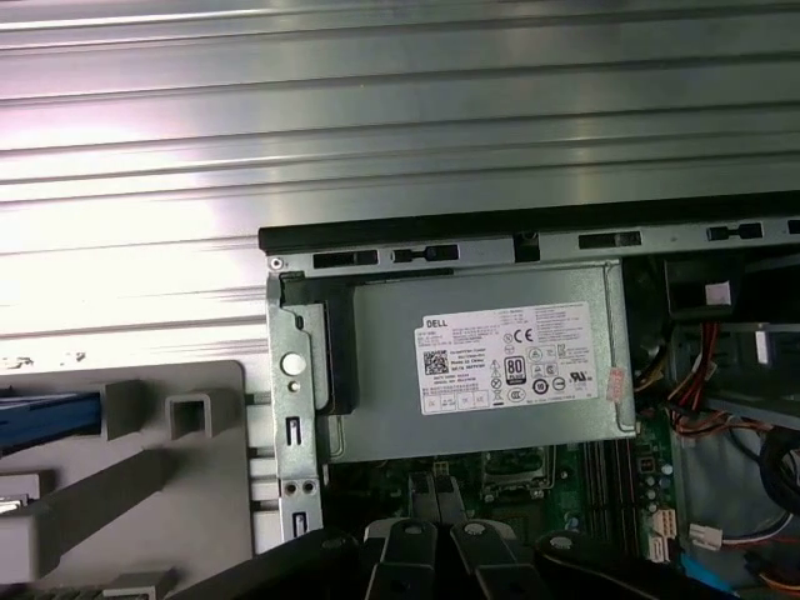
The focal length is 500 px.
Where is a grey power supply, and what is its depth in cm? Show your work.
Position in the image: (488, 361)
Endpoints: (357, 370), (626, 346)
Apparent span = sqrt((626 - 357)^2 + (370 - 346)^2) = 270 px
Real span ≈ 11.8 cm
Distance = focal length * real span / apparent span = 500 * 11.8 / 270 = 21.9 cm
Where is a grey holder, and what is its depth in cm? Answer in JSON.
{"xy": [163, 495], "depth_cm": 36.0}
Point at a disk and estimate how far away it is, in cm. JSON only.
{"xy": [51, 415], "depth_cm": 28.3}
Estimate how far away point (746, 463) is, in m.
0.369
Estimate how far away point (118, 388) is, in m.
0.338
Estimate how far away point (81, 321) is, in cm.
37.2
